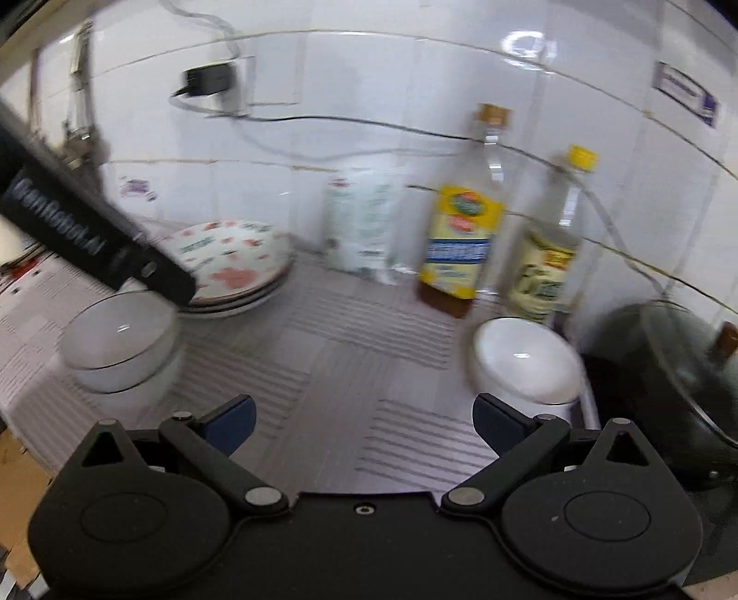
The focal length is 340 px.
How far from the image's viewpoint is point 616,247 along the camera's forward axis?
384 mm

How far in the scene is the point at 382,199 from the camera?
1.355ft

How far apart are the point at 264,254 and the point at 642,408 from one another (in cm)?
50.5

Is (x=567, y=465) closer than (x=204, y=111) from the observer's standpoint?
Yes

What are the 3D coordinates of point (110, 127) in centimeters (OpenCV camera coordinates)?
(-50.5, -37.8, 46.5)

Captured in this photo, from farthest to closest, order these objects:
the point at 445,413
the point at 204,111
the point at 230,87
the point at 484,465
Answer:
the point at 204,111 → the point at 230,87 → the point at 445,413 → the point at 484,465

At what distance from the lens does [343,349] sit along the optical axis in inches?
14.05

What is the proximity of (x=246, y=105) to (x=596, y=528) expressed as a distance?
0.54 m

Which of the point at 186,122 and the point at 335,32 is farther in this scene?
the point at 186,122

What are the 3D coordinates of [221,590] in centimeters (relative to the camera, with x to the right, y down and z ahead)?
(-2.0, 3.8, 3.3)

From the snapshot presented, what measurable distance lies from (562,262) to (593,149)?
16.5 cm

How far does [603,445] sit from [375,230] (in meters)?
0.39

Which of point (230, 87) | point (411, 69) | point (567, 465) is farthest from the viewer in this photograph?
point (230, 87)

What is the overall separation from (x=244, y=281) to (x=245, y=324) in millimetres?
59

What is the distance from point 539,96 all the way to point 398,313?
32.9 centimetres

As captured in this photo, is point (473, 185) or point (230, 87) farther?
point (230, 87)

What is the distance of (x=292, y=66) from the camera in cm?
36.2

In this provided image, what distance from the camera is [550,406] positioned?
0.848 ft

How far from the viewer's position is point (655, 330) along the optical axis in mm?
286

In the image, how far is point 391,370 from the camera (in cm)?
34.1

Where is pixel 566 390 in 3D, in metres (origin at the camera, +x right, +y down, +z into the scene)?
(0.196, 0.071, 0.284)

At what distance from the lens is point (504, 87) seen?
1.041 ft

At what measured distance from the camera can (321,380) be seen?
12.63 inches
